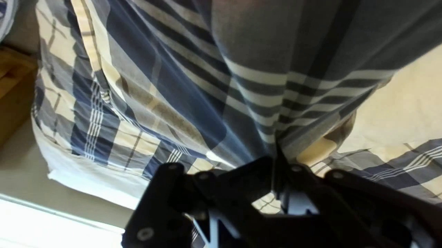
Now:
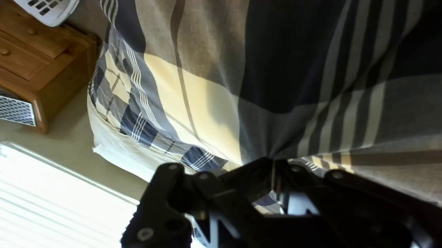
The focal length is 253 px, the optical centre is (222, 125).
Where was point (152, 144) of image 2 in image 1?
[108, 162]
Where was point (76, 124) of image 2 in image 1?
[28, 152]
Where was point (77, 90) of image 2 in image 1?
[26, 116]
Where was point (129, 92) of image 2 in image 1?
[73, 110]
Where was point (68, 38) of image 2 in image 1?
[10, 61]
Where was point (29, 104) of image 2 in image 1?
out of view
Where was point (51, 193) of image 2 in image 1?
[6, 230]
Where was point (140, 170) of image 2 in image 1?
[102, 191]
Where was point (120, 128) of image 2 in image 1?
[71, 150]
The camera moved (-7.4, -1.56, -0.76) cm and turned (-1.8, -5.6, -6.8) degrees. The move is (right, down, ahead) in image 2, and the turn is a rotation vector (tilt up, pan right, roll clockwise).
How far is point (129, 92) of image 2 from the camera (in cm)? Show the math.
Match in image 1: (73, 110)
Lens distortion: small
Without the rotation = (73, 110) rotated by (1.8, 5.6, 6.8) degrees = (107, 88)
Shift in x = 107 - 129 = -22 px
Pixels from centre = 107 - 222 = -115 px
Depth = (focal length * move right - pixels from centre * move ahead) / shift = (253 * (-7.4) - (-115) * (-0.76)) / (-22) = (-1872.2 - 87.4) / (-22) = -1959.6 / (-22) = 89.1 cm
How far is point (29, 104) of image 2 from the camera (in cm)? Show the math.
Match in image 1: out of view, so can't triangulate
Depth ≈ 143.7 cm
